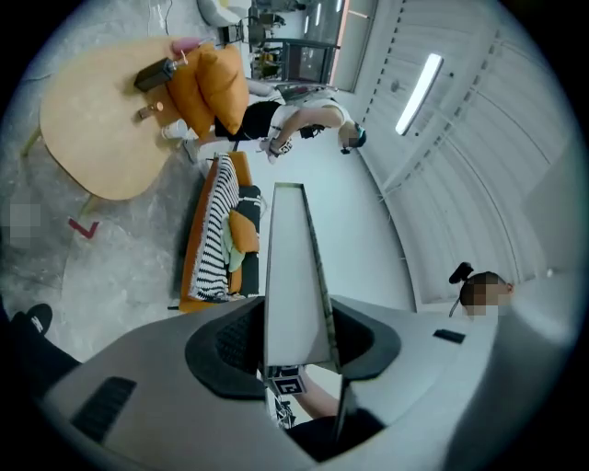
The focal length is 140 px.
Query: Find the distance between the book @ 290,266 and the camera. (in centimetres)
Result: The distance between the lens and the book @ 290,266 is 10.6 centimetres.
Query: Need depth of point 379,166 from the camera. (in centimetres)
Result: The depth of point 379,166 is 228.2 centimetres.
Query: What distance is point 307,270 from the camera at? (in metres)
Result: The distance between the lens and point 307,270 is 0.105 metres.
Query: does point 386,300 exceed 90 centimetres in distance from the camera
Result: Yes
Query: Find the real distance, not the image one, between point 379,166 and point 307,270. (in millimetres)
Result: A string stretched from point 379,166 to point 307,270 would measure 3028 millimetres.
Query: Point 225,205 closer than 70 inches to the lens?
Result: Yes
